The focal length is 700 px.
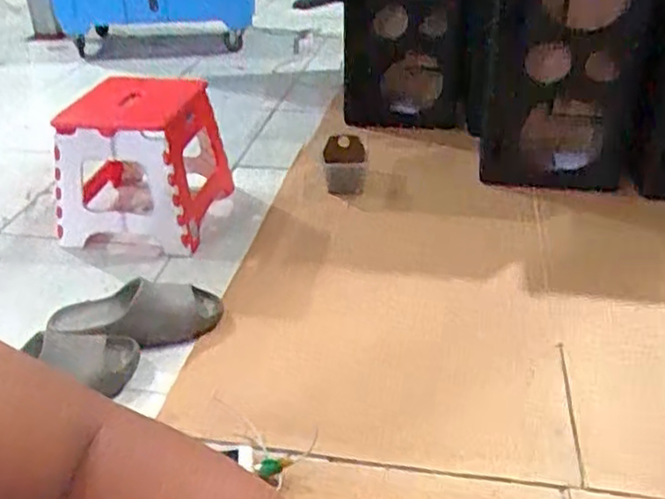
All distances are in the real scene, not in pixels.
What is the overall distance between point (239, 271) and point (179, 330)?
11.11 inches

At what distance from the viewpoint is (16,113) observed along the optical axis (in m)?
1.885

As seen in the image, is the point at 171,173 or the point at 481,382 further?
the point at 171,173

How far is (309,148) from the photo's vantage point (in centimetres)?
162.7

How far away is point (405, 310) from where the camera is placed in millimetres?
1245

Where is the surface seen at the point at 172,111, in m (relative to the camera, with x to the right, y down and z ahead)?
(-0.326, -0.283, 1.433)

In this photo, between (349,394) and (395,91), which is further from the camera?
(395,91)

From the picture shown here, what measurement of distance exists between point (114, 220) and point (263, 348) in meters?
0.375

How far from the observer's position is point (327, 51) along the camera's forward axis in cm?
219.8

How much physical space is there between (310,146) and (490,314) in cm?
67.6

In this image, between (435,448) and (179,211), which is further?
(179,211)

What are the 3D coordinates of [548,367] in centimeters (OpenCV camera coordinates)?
(33.6, 18.4, 108.9)

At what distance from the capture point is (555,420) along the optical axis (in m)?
1.026

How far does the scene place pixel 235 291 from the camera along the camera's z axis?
1.363 metres

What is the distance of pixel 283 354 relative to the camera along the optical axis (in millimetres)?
1294

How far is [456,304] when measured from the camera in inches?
46.94

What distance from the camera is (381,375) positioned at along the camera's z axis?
1.227m

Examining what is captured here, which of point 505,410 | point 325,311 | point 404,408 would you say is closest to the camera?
point 505,410

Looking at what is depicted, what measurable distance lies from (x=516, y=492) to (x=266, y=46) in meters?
1.940

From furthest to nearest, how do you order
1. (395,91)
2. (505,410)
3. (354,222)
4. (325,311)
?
(395,91)
(354,222)
(325,311)
(505,410)

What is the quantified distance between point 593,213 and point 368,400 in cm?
62.2

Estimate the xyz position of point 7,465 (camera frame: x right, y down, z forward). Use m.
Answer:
(-0.151, 0.100, 0.326)

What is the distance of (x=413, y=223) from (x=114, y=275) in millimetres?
591
